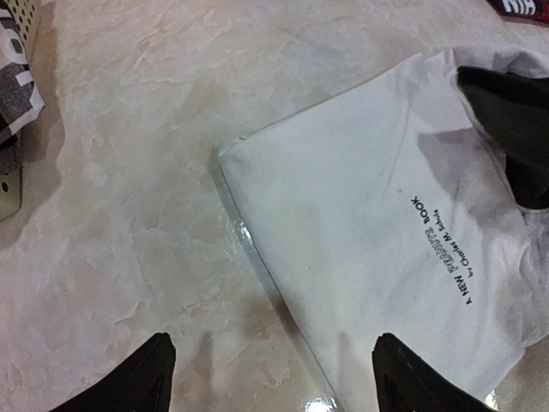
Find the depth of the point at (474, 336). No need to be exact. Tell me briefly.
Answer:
17 cm.
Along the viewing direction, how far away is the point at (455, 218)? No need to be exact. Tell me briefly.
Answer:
The depth is 19 cm.
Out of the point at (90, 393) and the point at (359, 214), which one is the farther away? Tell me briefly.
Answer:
The point at (359, 214), it's more distant.
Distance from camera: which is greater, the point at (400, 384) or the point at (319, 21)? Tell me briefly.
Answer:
The point at (319, 21) is deeper.
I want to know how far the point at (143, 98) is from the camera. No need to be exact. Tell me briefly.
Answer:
21 cm from the camera.
